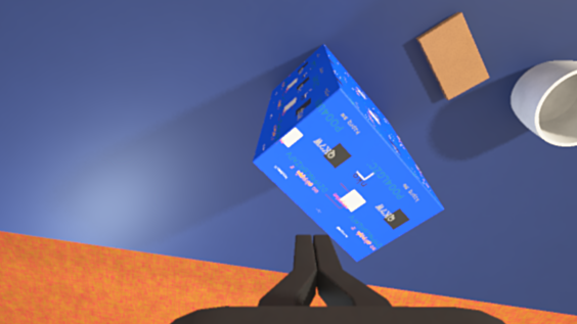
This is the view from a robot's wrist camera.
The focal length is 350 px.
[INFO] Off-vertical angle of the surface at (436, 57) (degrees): 90°
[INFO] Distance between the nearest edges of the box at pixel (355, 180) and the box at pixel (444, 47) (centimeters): 7.2cm
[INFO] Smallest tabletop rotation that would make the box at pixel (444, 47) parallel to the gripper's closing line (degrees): 56°
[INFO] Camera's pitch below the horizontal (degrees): 63°
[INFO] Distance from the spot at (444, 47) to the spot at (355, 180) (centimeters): 23.9cm
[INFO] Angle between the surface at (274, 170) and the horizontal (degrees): 0°
